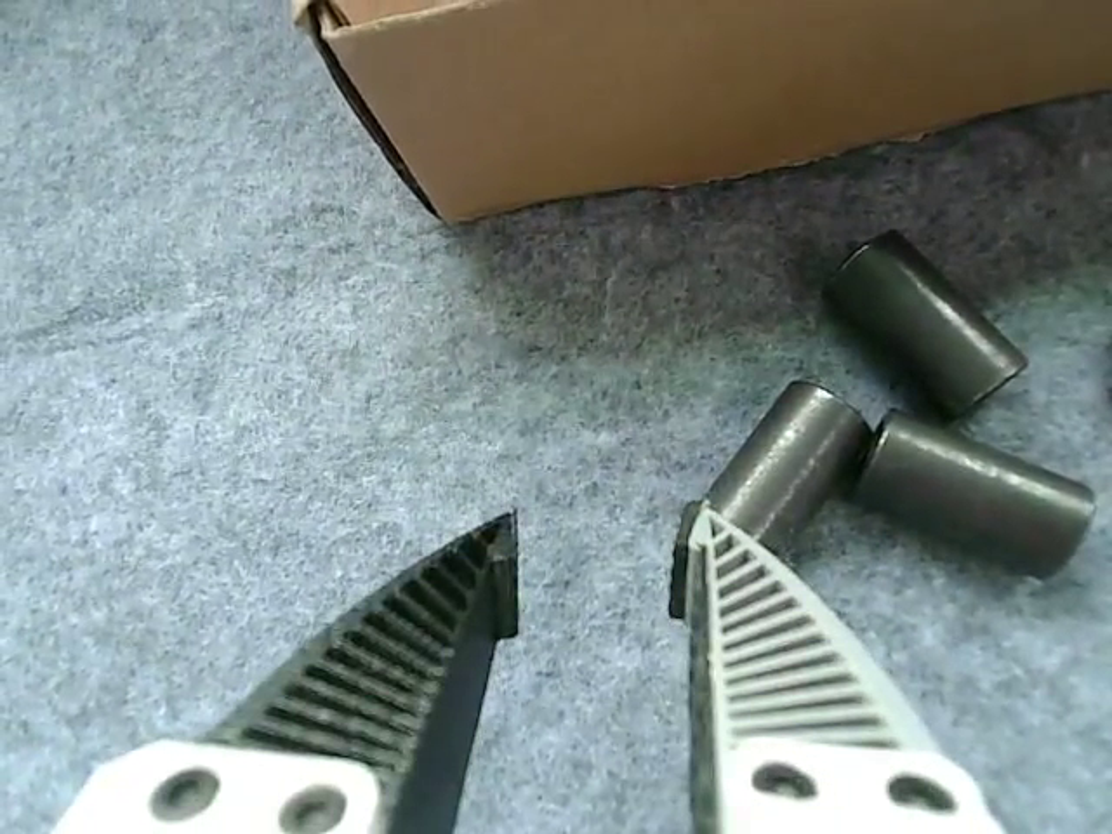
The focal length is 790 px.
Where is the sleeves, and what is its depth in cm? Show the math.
Location: (965, 494)
Edges: (955, 545), (994, 448)
Size in pixels = √((994 - 955)² + (545 - 448)²) = 105 px
True size ≈ 1.7 cm
Depth = focal length · true size / size in pixels = 790 · 1.7 / 105 = 12.8 cm
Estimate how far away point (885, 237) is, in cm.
13.5
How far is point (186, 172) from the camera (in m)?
0.177
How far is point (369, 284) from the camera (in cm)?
16.3
